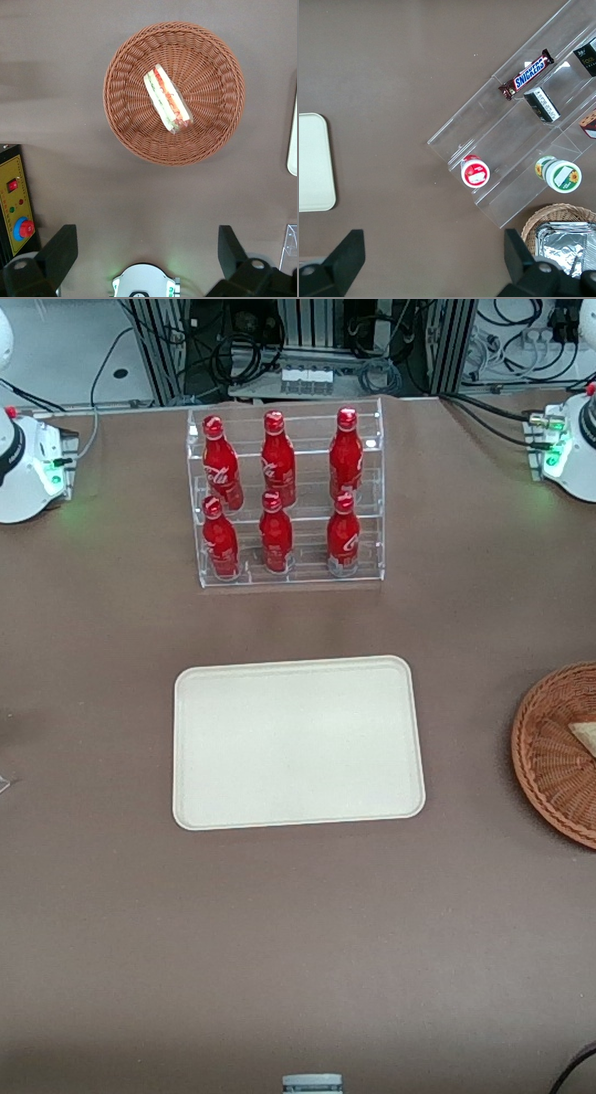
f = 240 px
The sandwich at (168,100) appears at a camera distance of 459mm.
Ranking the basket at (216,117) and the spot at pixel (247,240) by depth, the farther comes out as the spot at pixel (247,240).
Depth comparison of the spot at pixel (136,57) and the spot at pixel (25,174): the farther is the spot at pixel (25,174).
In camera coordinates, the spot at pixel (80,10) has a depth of 515mm.
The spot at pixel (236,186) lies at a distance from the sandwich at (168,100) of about 301mm.
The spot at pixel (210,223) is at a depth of 640mm.
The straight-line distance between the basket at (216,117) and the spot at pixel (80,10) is 367mm.
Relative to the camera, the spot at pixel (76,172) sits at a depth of 635mm.
